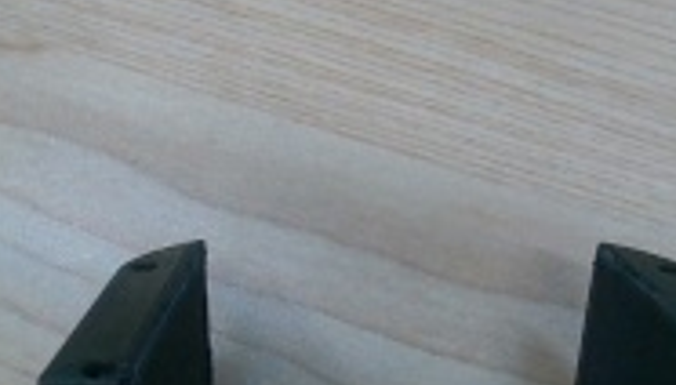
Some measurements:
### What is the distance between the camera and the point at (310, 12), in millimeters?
Roughly 145 millimeters from the viewpoint.

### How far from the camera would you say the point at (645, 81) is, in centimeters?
About 13.7 centimeters.

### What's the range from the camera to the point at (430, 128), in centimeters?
13.2 centimeters.

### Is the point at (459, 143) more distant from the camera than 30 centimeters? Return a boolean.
false

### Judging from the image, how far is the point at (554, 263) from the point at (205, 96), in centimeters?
I get 6.3 centimeters.

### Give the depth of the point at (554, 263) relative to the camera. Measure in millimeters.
I'd estimate 118 millimeters.

